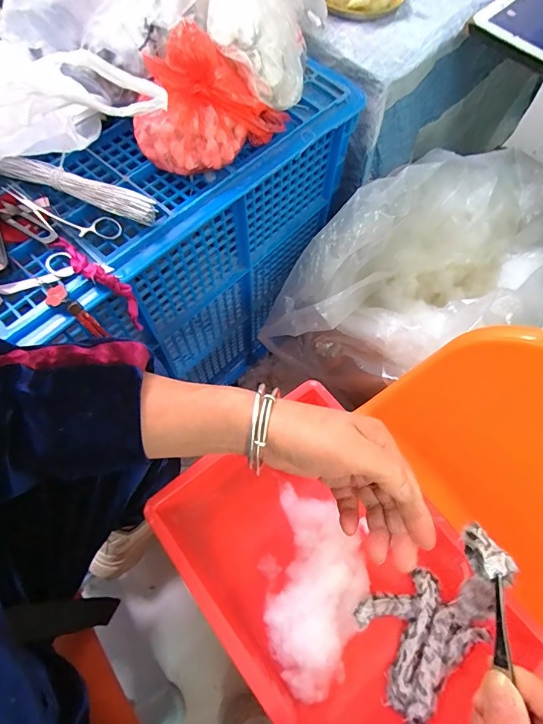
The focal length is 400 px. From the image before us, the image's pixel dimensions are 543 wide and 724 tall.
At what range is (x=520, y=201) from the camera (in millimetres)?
713

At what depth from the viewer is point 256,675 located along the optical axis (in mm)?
350

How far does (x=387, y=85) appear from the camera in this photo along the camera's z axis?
0.549 meters

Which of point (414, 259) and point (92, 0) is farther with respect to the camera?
point (414, 259)

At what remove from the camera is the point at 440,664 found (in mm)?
420

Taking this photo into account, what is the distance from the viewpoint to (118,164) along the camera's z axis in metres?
0.493

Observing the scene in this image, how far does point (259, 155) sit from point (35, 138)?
24.1cm

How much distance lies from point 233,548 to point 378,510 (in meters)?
0.237

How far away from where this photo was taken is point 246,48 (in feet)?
1.419

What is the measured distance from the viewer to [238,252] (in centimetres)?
55.9

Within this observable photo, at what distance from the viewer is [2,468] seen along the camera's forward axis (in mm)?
297

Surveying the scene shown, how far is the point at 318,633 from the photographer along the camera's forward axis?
372mm

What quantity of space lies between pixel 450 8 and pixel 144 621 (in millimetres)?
1149

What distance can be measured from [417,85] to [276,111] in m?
0.258

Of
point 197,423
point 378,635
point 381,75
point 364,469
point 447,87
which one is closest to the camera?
point 364,469

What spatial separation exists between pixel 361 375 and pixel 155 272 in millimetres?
344

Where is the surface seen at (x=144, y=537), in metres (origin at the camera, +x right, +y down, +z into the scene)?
(-0.217, 0.300, 0.676)

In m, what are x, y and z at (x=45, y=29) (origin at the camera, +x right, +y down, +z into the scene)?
(-0.232, -0.341, 0.407)

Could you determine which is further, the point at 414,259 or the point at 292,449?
the point at 414,259

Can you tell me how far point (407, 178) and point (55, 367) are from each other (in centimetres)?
51.9

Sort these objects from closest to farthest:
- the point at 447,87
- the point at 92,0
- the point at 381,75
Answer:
the point at 92,0 → the point at 381,75 → the point at 447,87

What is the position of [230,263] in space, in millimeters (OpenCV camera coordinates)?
(-59, -141, 565)
